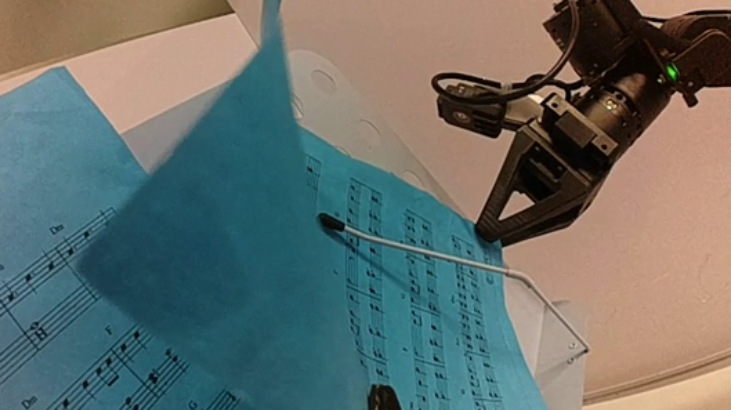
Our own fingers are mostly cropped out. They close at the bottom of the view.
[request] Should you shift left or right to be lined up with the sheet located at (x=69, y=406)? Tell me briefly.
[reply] I'm going with left.
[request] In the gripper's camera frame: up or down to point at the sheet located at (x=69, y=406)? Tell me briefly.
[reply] Down, in its own frame.
